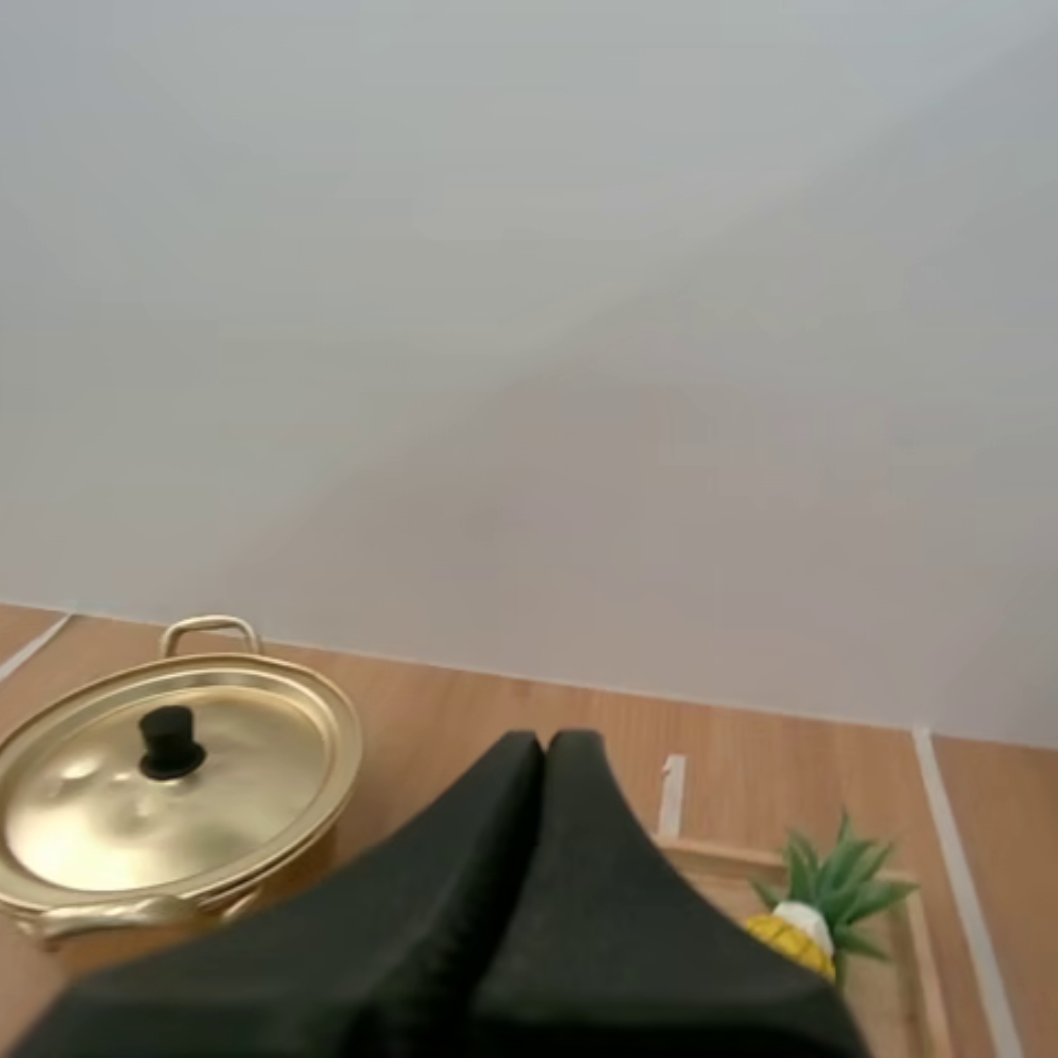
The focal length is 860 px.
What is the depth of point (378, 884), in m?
0.07
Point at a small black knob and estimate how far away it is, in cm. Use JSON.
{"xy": [168, 728], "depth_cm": 38.1}
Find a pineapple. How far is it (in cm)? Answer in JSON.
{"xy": [810, 924], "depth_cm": 36.6}
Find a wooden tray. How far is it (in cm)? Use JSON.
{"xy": [893, 997], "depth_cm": 39.5}
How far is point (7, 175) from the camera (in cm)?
48.0
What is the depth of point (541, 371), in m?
0.50
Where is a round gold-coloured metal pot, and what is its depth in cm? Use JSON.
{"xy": [173, 794], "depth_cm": 37.9}
